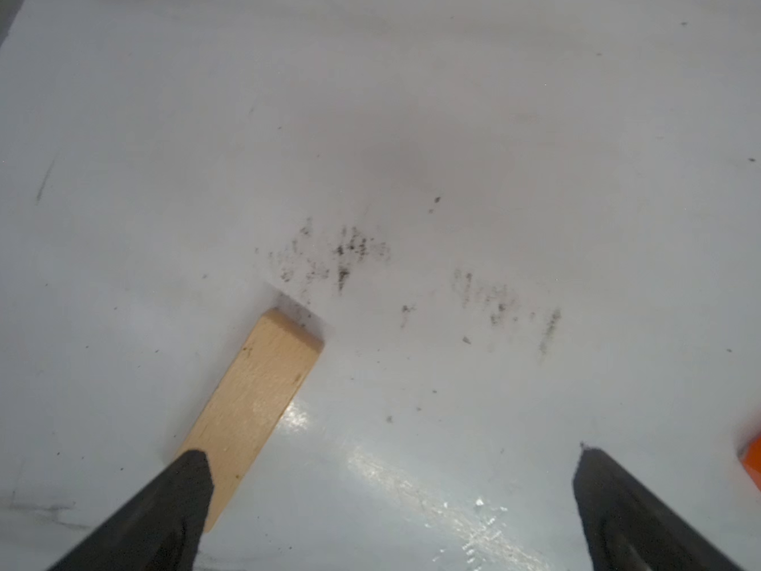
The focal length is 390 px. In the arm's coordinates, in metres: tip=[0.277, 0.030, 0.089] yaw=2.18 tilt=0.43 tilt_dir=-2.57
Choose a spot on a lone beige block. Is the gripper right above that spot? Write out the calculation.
Lone beige block: pixel (255, 415)
Spot straight below the gripper: (391, 367)
Error right in the picture ≈ -0.057 m
Error up in the picture ≈ -0.014 m
Picture right, in the arm's axes = (cos(yaw), sin(yaw)) = (cos(2.18), sin(2.18)) = (-0.572, 0.820)
Picture up, in the arm's axes = (-sin(yaw), cos(yaw)) = (-0.820, -0.572)
Move = error right × picture right + error up × picture up = -0.057 × (-0.572, 0.820) + (-0.014) × (-0.820, -0.572) = (0.044, -0.039) m
Target = tip + move = (0.277, 0.030) + (0.044, -0.039) = (0.321, -0.009) m
Length of the move = √(0.044² + (-0.039)²) = 0.059 m
Lined up (within 0.02 m)? 0.059 ≥ 0.02, so no
